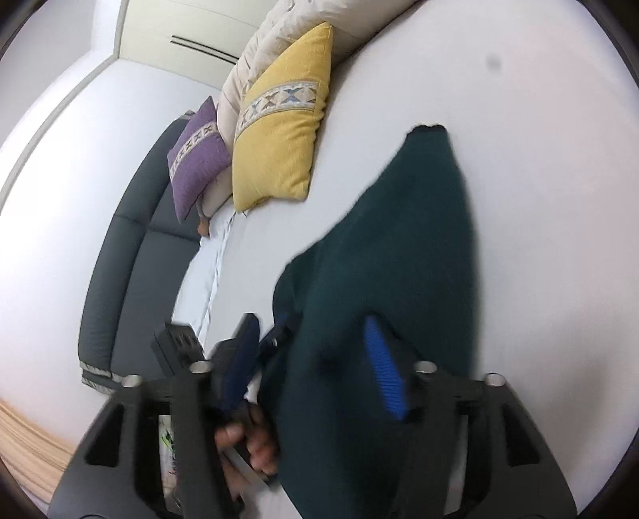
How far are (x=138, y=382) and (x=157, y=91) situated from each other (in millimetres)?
2376

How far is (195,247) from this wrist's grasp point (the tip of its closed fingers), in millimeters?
1523

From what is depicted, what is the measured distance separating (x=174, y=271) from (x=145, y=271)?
0.660 ft

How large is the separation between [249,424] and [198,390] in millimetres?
182

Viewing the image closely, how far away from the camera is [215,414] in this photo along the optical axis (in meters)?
0.06

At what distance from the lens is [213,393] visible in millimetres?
65

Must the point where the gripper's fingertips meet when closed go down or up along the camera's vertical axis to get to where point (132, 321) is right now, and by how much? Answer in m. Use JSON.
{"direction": "down", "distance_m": 0.339}

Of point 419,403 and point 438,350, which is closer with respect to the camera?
point 419,403

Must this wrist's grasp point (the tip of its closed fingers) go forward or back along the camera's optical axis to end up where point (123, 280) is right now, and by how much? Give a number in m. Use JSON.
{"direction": "forward", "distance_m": 1.108}

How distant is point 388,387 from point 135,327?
1.68 meters

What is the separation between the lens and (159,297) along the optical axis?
1320 mm

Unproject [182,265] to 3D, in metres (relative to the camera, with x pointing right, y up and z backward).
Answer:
(-0.829, -0.026, -1.406)

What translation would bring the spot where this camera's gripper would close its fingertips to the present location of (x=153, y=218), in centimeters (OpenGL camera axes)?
(-104.7, 31.1, -121.8)

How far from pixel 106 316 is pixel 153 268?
1.587ft

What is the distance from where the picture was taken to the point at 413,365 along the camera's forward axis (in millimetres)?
78

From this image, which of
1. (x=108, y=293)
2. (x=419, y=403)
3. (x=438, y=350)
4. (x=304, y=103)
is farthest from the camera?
(x=108, y=293)

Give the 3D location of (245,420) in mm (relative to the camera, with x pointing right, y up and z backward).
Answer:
(-68, -154, -200)

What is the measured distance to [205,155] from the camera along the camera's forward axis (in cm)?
81.3

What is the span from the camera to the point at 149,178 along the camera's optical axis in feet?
4.38

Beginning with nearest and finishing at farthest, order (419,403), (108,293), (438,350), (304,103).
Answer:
(419,403) → (438,350) → (304,103) → (108,293)

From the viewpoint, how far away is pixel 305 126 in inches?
14.66

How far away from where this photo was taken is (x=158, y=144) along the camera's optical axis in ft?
4.44

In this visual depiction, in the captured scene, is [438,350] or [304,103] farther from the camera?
[304,103]

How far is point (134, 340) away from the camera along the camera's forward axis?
1.22 meters

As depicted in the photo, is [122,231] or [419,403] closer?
[419,403]

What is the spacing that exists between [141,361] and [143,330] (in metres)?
0.22

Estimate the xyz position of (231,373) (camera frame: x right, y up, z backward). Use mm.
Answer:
(-28, -38, -75)
